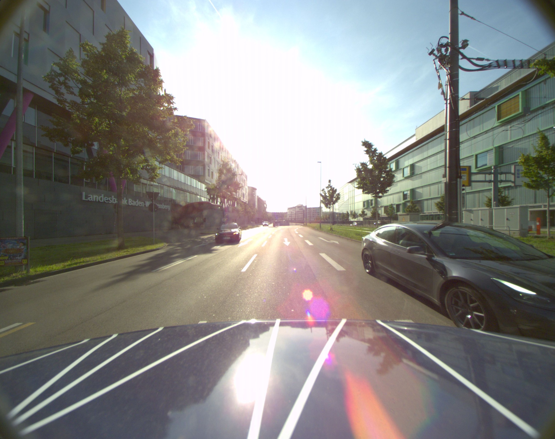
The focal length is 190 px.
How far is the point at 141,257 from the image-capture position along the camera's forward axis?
31.8 feet

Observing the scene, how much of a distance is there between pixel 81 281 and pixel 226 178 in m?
23.5

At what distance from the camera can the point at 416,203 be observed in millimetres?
48706

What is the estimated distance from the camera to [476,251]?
384 cm

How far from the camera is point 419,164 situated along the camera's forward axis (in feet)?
178

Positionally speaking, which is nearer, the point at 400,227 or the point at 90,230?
the point at 400,227

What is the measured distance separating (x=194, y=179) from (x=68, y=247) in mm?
36716

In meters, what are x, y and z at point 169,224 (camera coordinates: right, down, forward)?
(-19.01, 0.41, 33.82)

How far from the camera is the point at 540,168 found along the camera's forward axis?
12.2 meters

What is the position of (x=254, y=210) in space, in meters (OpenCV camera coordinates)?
(-7.15, -3.26, 59.06)

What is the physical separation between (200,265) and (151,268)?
5.90 feet

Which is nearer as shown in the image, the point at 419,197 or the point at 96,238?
the point at 96,238

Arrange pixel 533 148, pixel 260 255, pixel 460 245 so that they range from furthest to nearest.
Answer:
pixel 533 148, pixel 260 255, pixel 460 245

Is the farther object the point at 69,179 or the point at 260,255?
the point at 69,179

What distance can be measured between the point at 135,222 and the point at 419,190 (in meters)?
65.1

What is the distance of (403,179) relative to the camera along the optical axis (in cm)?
6120

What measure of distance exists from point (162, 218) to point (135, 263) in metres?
26.8

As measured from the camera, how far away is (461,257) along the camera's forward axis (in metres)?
3.82

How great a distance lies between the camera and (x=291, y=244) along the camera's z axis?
13045mm

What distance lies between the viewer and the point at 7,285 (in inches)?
211

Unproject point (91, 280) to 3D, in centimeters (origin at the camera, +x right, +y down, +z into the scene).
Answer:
(-586, 182, 609)

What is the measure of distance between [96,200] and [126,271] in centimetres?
1963

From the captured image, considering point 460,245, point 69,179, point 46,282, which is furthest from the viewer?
point 69,179
